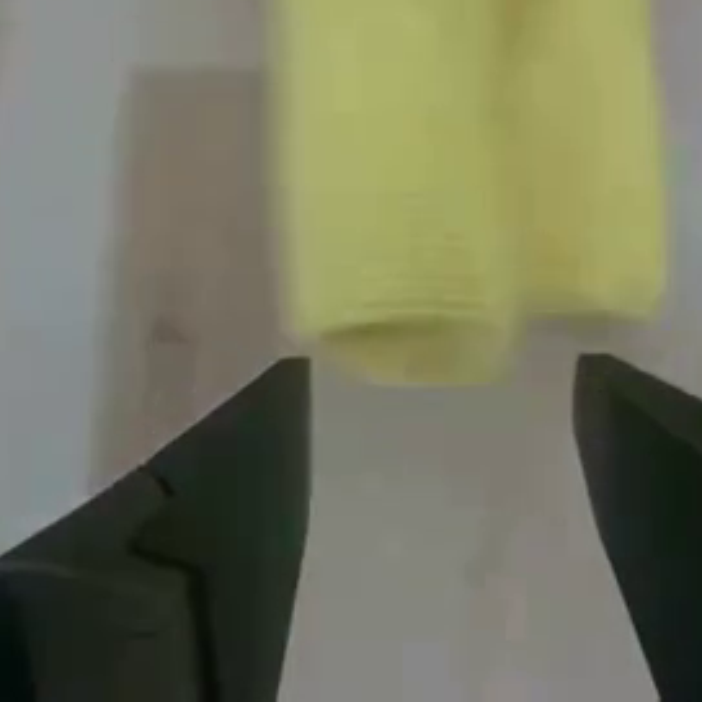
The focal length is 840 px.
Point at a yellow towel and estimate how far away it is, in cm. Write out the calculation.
Position in the image: (468, 104)
Opposite edges: (278, 83), (649, 63)
Size in pixels = √((649 − 278)² + (83 − 63)²) = 372 px
Real size ≈ 6.8 cm
Depth = focal length × real size / size in pixels = 840 × 6.8 / 372 = 15.4 cm
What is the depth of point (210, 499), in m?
0.067
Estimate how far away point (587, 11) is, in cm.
15.2
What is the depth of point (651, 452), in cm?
8.3
